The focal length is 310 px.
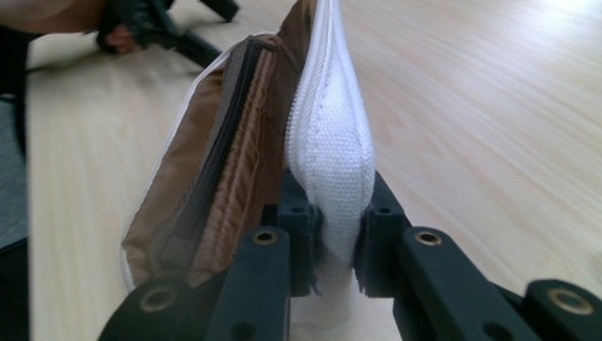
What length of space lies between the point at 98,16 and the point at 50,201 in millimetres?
189

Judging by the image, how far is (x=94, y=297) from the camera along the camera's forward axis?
17.2 centimetres

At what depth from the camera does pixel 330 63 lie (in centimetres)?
9.5

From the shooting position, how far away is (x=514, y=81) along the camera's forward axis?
0.254 m

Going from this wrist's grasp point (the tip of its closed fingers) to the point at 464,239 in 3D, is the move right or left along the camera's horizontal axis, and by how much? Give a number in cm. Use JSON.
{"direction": "right", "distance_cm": 8.5}

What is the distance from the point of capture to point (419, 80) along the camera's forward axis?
0.866 ft

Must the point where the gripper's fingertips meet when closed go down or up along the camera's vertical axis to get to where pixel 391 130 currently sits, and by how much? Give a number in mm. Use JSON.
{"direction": "up", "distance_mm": 39}

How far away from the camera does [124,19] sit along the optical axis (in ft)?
0.826

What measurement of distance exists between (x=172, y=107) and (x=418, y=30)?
0.824ft

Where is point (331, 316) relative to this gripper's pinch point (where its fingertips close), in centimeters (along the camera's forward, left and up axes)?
(3.3, -0.6, -6.0)

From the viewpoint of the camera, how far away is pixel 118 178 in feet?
0.735

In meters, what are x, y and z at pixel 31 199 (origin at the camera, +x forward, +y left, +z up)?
(0.218, 0.191, -0.020)

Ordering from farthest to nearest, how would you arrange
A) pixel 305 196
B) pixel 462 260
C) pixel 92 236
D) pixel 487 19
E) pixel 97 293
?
pixel 487 19, pixel 92 236, pixel 97 293, pixel 305 196, pixel 462 260

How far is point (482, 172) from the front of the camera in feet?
0.662

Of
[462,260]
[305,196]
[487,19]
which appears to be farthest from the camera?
[487,19]

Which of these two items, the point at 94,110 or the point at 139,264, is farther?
the point at 94,110

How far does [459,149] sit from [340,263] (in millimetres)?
162

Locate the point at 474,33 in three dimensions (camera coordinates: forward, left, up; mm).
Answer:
(301, -173, 136)

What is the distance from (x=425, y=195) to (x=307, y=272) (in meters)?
0.140

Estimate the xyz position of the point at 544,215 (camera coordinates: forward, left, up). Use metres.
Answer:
(0.181, -0.145, -0.026)

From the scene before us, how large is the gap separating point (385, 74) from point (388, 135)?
7.5cm

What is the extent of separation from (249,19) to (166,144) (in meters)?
0.200

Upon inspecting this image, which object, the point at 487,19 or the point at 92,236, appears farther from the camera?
the point at 487,19

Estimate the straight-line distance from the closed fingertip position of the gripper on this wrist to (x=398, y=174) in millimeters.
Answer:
110

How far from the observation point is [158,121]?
0.259 meters

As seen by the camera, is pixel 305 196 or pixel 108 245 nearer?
pixel 305 196

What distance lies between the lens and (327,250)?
92 millimetres
